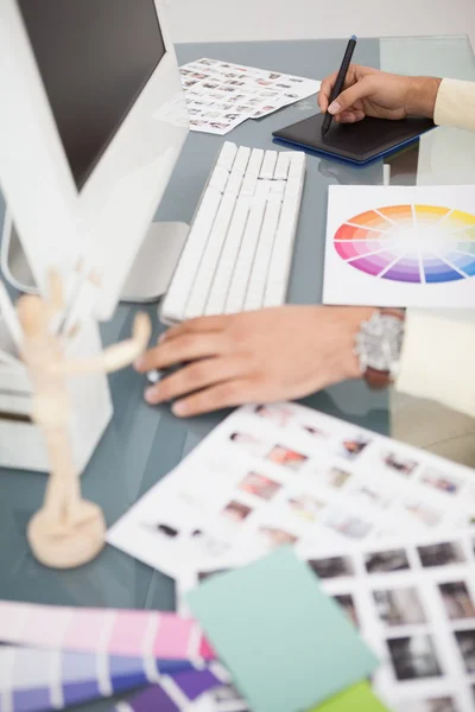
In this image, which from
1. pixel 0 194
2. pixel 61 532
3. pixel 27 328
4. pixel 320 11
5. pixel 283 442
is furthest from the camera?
pixel 320 11

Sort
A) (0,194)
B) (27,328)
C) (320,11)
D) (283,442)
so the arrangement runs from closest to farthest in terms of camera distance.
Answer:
1. (27,328)
2. (283,442)
3. (0,194)
4. (320,11)

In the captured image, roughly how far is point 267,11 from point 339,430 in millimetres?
3121

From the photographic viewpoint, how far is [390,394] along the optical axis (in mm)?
802

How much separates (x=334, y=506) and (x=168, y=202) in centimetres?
66

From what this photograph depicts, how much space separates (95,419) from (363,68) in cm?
104

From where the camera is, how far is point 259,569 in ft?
1.92

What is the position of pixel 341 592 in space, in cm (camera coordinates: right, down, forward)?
(8, 18, 57)

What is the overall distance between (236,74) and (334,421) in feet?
3.80

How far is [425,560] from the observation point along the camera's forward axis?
589 millimetres

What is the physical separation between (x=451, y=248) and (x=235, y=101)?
710mm

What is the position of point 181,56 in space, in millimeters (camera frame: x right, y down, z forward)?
(-137, -727, 1782)

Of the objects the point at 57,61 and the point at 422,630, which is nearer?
the point at 422,630

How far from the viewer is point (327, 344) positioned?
79cm

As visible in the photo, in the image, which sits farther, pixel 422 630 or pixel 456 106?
pixel 456 106

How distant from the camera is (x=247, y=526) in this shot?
630mm

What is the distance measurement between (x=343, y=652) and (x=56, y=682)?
204 mm

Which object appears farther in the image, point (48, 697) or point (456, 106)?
point (456, 106)

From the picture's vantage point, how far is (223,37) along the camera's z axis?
338 cm

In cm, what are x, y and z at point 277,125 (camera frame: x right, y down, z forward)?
(8, -45, 143)

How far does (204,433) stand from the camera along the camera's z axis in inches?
29.4

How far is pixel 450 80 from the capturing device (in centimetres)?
141

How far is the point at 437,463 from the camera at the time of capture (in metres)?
0.69
